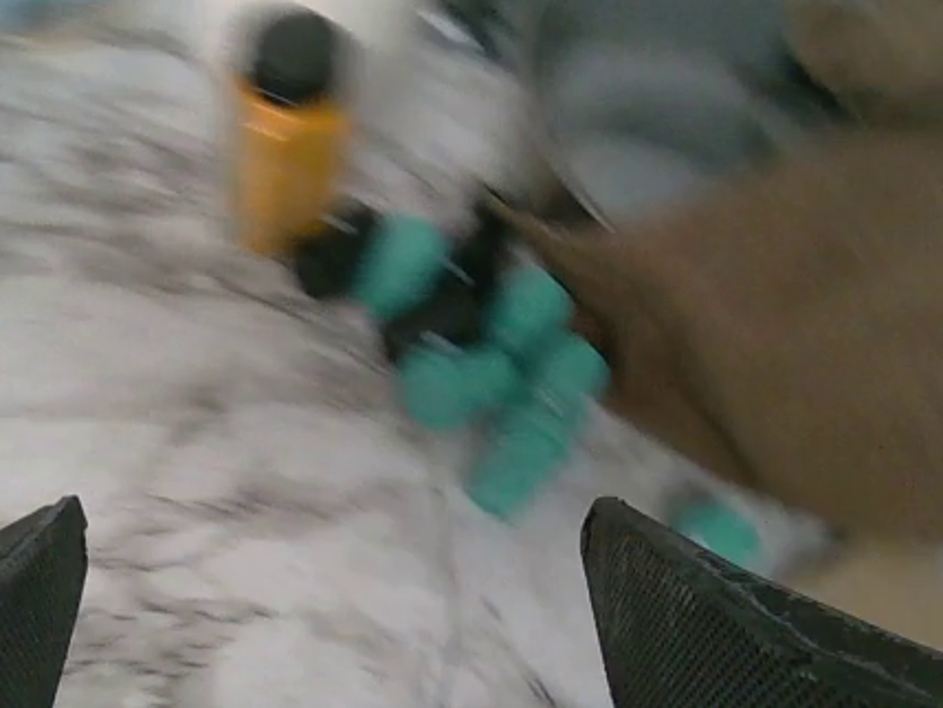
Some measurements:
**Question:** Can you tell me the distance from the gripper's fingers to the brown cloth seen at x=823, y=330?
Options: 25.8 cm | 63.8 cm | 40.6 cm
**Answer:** 25.8 cm

